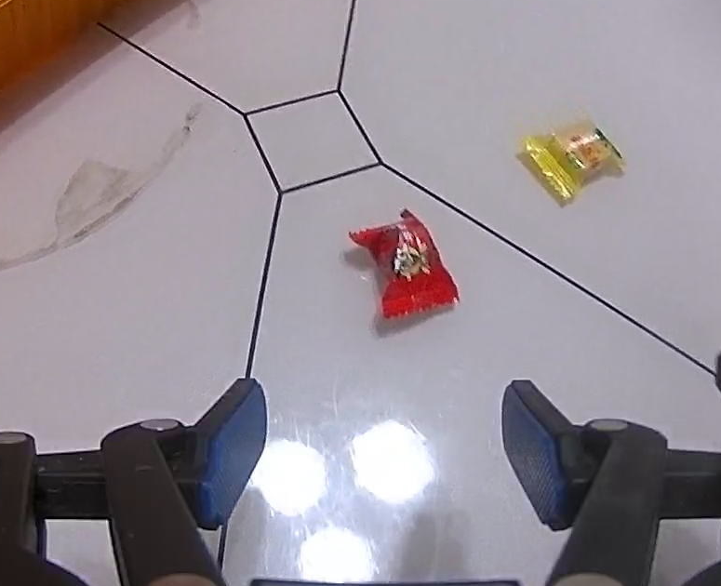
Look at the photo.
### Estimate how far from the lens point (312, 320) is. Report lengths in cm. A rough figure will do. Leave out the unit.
25

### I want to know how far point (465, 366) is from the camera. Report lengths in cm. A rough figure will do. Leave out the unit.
25

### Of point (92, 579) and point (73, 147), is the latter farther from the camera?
yep

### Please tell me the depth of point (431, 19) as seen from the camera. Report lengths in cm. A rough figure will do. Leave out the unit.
34

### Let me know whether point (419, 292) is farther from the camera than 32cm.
nope

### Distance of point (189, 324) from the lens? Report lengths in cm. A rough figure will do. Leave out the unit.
24

